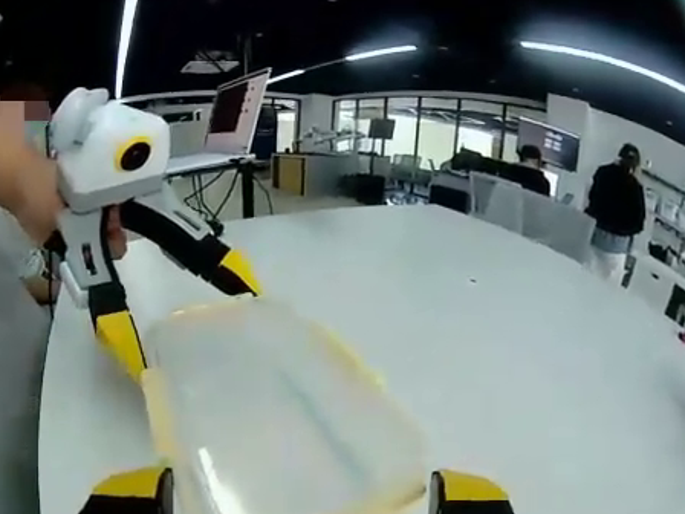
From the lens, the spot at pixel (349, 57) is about 4615 millimeters away.
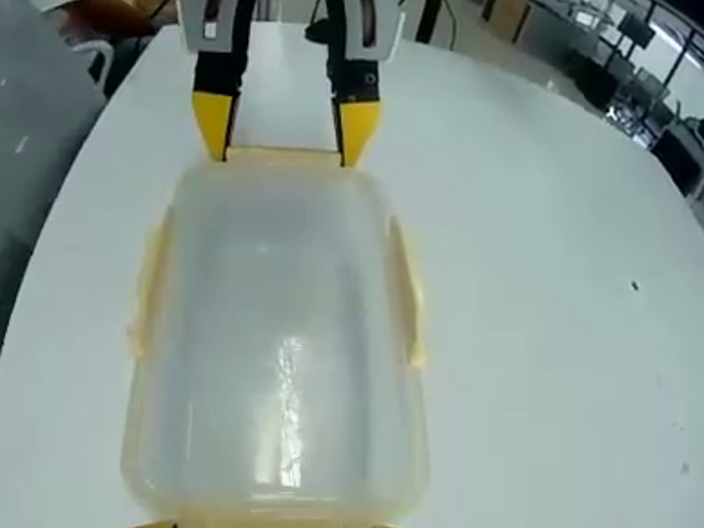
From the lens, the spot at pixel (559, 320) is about 291 millimeters away.
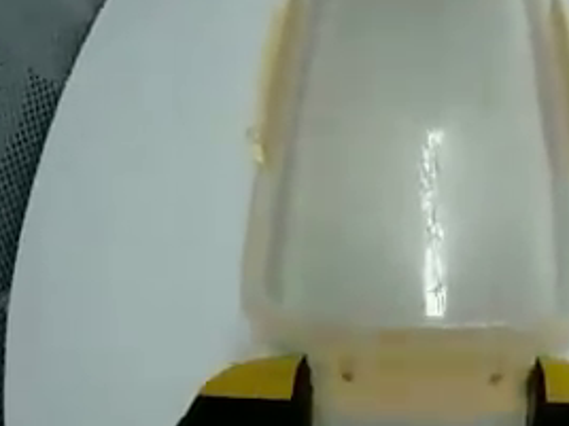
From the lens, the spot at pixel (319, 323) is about 127 millimeters away.
